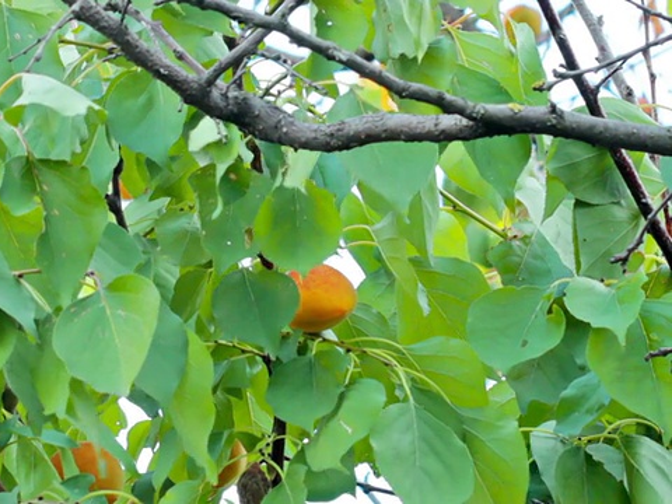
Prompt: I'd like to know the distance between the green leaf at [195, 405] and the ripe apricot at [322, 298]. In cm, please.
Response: Around 16 centimeters, point to point.

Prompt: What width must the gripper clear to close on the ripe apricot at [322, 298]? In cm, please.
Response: Something like 4 centimeters.

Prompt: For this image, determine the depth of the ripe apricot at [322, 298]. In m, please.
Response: Depth: 1.17 meters.

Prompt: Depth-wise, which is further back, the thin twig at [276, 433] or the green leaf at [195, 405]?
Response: Farther: the thin twig

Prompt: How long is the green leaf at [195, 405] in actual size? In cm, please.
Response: Estimated 8 centimeters.

